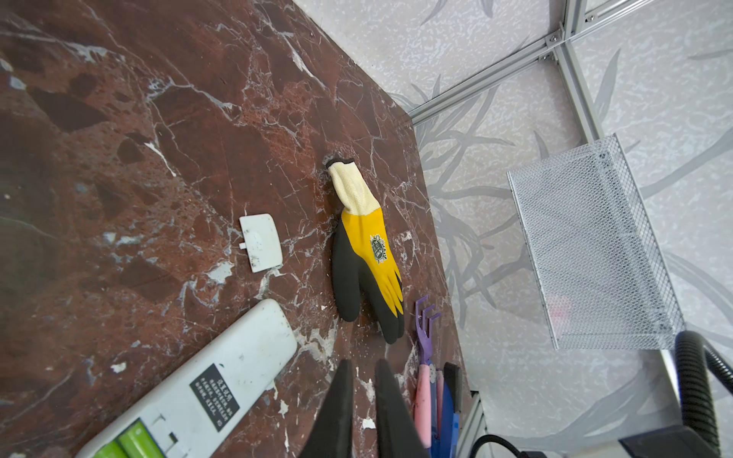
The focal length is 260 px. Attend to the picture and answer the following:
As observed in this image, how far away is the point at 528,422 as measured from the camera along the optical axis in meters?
0.598

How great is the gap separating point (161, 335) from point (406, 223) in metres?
0.435

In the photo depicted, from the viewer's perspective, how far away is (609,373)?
528mm

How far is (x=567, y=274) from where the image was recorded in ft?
1.797

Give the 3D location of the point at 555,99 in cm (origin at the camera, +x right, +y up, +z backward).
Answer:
(44.3, 28.1, -59.8)

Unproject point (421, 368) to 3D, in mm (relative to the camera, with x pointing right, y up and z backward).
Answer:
(94, -219, -430)

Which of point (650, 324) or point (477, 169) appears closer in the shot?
point (650, 324)

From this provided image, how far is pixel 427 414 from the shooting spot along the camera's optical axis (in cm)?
38.4

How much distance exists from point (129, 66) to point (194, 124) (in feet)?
0.165

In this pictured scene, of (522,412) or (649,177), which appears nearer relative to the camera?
(649,177)

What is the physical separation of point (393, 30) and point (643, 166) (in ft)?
1.829

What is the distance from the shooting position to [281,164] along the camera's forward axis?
29.0 centimetres

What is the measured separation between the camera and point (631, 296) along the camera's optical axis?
1.598ft

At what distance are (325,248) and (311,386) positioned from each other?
0.138m

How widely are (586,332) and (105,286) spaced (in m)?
0.706

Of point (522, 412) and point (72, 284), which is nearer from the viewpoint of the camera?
point (72, 284)

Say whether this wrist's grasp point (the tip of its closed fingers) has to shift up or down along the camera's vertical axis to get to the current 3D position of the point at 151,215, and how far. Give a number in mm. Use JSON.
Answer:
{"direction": "up", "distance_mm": 59}

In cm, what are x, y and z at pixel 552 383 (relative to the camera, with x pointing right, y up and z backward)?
(42.1, -32.8, -57.8)

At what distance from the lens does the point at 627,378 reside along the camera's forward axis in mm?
514

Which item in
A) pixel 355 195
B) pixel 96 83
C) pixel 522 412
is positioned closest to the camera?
pixel 96 83

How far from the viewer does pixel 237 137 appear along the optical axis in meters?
0.252

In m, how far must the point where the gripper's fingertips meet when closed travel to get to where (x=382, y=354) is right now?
0.293

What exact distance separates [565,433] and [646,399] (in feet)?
0.546

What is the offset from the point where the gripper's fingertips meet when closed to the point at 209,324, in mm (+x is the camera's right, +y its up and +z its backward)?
(-117, -17, -100)

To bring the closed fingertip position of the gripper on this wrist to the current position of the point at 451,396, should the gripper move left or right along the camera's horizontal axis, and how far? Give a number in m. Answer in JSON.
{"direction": "right", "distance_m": 0.138}

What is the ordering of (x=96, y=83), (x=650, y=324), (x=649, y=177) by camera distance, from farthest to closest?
(x=649, y=177)
(x=650, y=324)
(x=96, y=83)

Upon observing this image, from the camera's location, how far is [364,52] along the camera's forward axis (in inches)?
21.51
